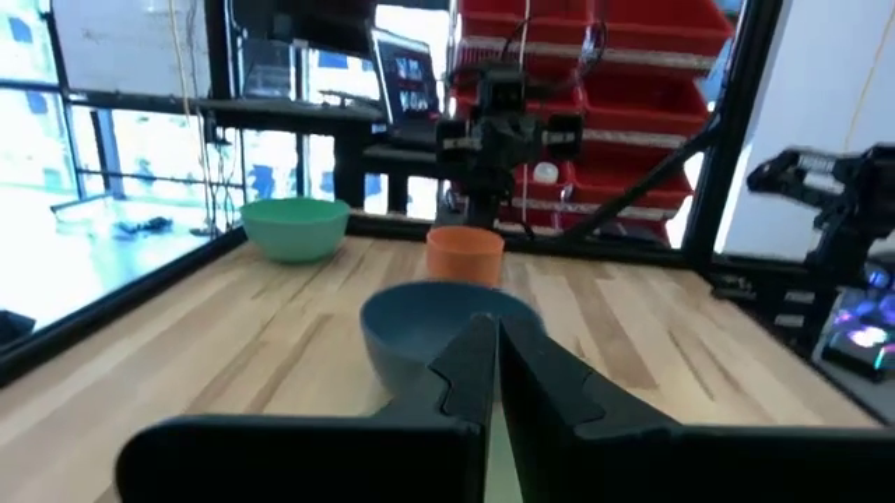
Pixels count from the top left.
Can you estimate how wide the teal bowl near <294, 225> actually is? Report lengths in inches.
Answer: 5.2 inches
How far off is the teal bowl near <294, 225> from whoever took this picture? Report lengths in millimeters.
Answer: 595 millimeters
